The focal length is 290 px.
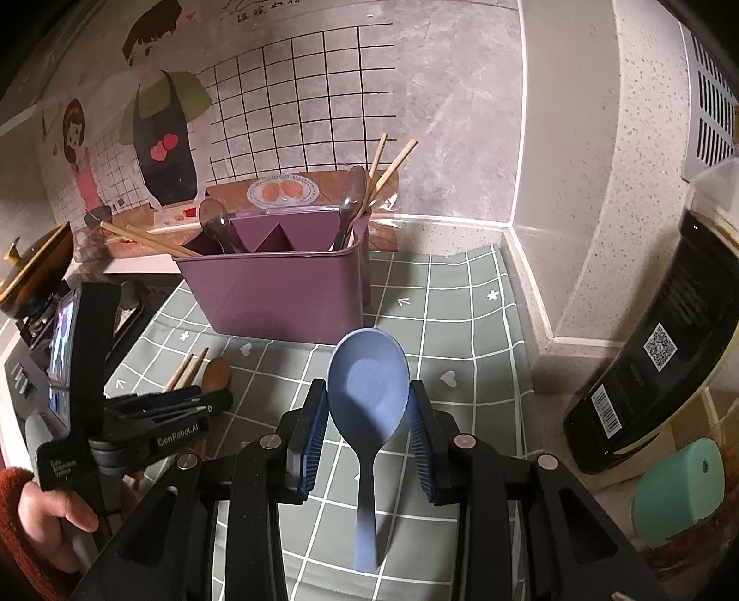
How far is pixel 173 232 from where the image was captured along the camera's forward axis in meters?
0.438

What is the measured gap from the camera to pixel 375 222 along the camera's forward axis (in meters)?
0.357

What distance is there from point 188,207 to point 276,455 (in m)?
0.505

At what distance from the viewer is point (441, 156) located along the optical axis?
0.954 ft

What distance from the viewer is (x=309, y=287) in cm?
22.5

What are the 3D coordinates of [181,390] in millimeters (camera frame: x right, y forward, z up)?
(-168, 210, -68)

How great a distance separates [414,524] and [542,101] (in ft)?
1.210

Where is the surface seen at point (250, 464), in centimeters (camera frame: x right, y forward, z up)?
(-3.3, 6.7, -4.2)

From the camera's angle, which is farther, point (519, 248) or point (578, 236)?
point (519, 248)

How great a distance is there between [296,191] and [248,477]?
375mm

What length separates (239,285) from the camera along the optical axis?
23.5 cm

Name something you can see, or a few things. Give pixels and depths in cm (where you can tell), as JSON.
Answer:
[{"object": "pot", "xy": [33, 268]}, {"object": "blue spoon", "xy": [367, 393], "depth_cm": 11.4}, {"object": "teal-capped container", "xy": [675, 490]}, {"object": "dark bottle", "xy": [656, 352]}]

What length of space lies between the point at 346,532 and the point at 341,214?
10.01 inches

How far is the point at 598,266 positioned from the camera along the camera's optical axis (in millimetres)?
139

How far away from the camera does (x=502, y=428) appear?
18.7 cm

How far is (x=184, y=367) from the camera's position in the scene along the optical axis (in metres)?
0.260

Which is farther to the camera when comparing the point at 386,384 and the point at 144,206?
the point at 144,206

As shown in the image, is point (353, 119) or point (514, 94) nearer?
point (514, 94)
